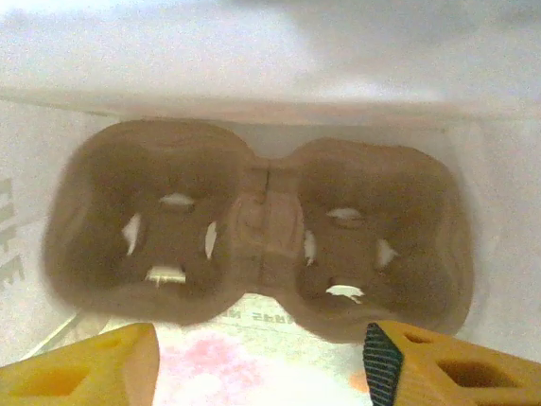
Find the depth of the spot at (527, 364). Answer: 6.9 centimetres, roughly.
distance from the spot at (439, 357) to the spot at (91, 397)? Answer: About 6.3 centimetres.
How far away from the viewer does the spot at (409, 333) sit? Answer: Its depth is about 8.2 centimetres.
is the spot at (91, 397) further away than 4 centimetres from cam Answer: Yes.
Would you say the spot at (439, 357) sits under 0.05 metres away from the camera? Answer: No.
